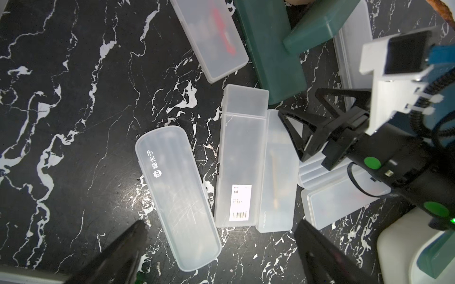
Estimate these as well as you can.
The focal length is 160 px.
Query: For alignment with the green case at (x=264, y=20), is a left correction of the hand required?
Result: No.
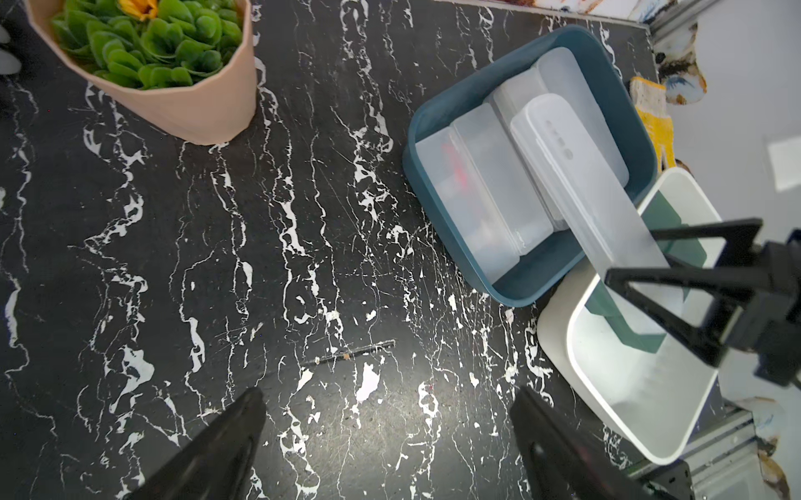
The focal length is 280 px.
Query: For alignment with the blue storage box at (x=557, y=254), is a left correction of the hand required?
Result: No.
